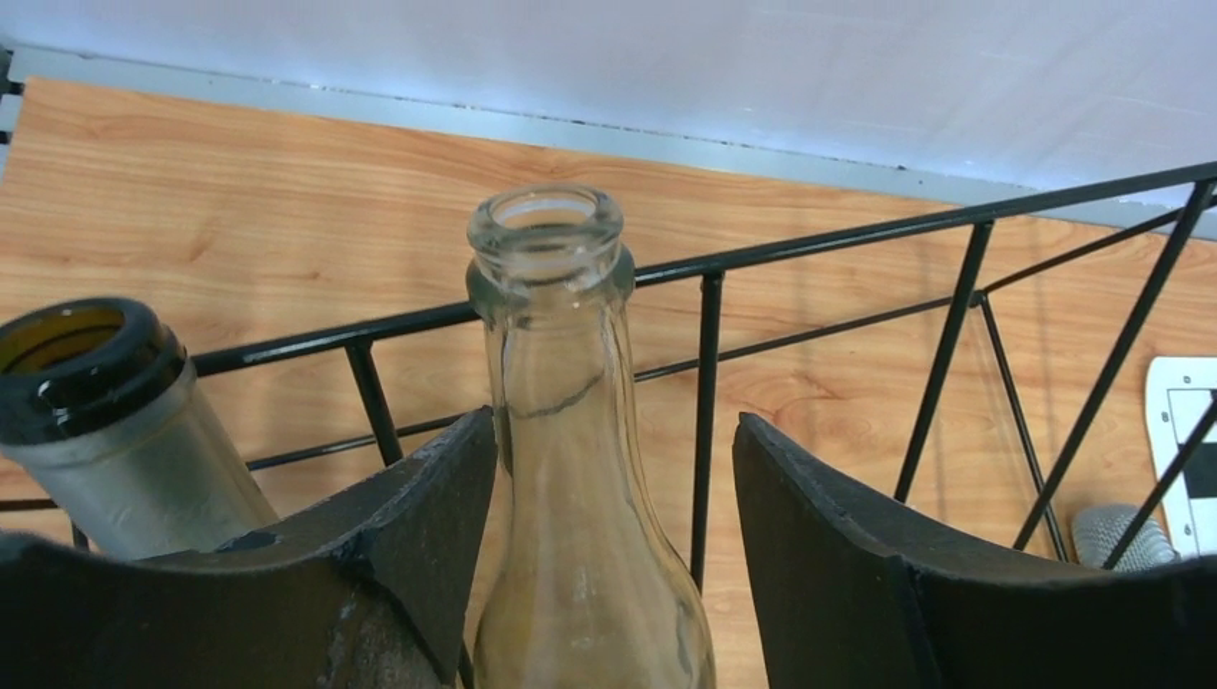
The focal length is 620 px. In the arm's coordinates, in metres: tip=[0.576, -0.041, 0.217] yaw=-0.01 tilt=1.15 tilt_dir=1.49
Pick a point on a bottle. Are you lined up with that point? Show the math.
Bottle: at (593, 616)
Going straight down, the gripper lands at: (614, 422)
Gap right in the image ≈ -0.002 m
Gap up in the image ≈ -0.047 m
Image right, in the arm's axes = (cos(yaw), sin(yaw)) = (cos(-0.01), sin(-0.01)) = (1.000, -0.010)
Image up, in the arm's axes = (-sin(yaw), cos(yaw)) = (0.010, 1.000)
Move = gap right * image right + gap up * image up = -0.002 * (1.000, -0.010) + (-0.047) * (0.010, 1.000) = (-0.002, -0.047) m
Target = tip + move = (0.576, -0.041) + (-0.002, -0.047) = (0.574, -0.088) m
Distance to move = sqrt((-0.002)^2 + (-0.047)^2) = 0.047 m
Lined up (within 0.02 m)? 0.047 >= 0.02, so no
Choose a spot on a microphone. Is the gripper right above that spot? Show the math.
Microphone: at (1101, 523)
Going straight down, the gripper lands at: (614, 422)
Gap right in the image ≈ 0.320 m
Gap up in the image ≈ -0.025 m
Image right, in the arm's axes = (cos(yaw), sin(yaw)) = (cos(-0.01), sin(-0.01)) = (1.000, -0.010)
Image up, in the arm's axes = (-sin(yaw), cos(yaw)) = (0.010, 1.000)
Move = gap right * image right + gap up * image up = 0.320 * (1.000, -0.010) + (-0.025) * (0.010, 1.000) = (0.320, -0.028) m
Target = tip + move = (0.576, -0.041) + (0.320, -0.028) = (0.896, -0.069) m
Distance to move = sqrt(0.320^2 + (-0.028)^2) = 0.321 m
Lined up (within 0.02 m)? 0.321 >= 0.02, so no
